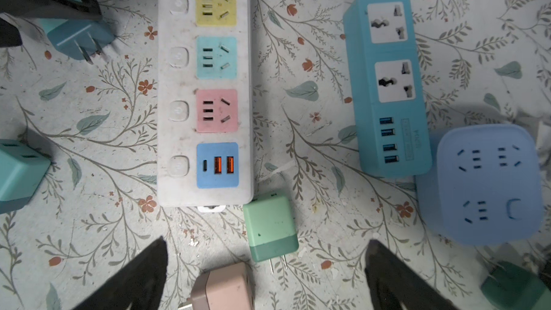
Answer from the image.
Prompt: Along the image's horizontal axis, which side of the blue power strip @ (382, 58) do the jaws fall on?
Response: left

Prompt: In the picture, would the blue power strip @ (382, 58) be moved right or left to get to the plug @ (220, 300)?
Response: left

Prompt: Tell me whether the blue power strip @ (382, 58) is left or right of the blue square socket block @ (218, 168) in the image.
Response: right

Prompt: is the plug @ (220, 300) down or up from the blue square socket block @ (218, 168) in the frame
Response: down

Prompt: The blue power strip @ (382, 58) doesn't move. Which direction in the frame, up or down, does the plug @ (220, 300) have to travel to reach it?
Response: up

